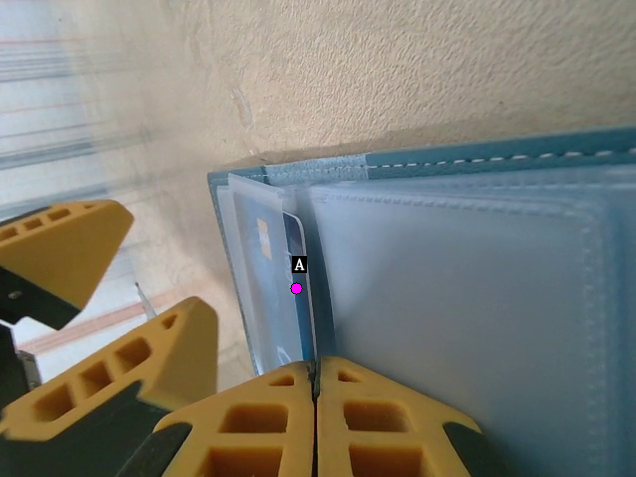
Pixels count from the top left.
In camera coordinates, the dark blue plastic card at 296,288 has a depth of 3.8 in.
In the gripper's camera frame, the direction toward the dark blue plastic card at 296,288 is up.
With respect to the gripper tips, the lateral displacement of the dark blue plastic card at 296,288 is 0.2 in left.
